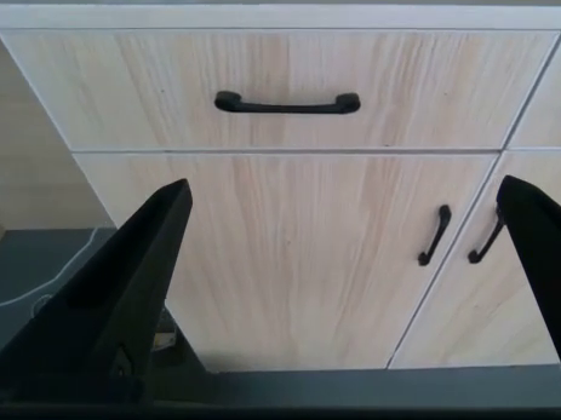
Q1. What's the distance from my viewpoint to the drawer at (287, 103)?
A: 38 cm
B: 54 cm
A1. A

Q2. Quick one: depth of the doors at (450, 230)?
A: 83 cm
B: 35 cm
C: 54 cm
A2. C

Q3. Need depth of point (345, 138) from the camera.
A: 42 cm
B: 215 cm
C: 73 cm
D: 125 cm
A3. A

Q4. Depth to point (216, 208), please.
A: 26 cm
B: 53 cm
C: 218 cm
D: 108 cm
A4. B

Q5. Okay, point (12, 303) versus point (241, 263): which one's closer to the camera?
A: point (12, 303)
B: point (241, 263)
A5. B

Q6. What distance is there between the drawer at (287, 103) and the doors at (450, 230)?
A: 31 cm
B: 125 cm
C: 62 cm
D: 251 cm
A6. A

